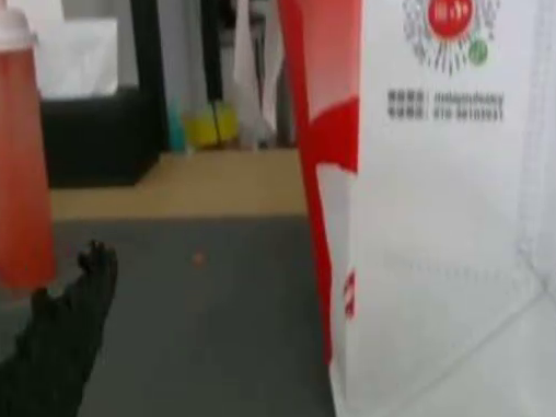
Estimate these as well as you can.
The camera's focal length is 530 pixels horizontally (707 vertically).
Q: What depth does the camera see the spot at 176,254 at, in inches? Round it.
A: about 23in
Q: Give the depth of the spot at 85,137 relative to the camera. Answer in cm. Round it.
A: about 79cm
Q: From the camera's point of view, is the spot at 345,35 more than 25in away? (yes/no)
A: no
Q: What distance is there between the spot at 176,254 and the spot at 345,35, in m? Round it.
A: about 0.35m
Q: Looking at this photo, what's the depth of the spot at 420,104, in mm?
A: about 272mm
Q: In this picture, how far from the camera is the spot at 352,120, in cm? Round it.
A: about 29cm
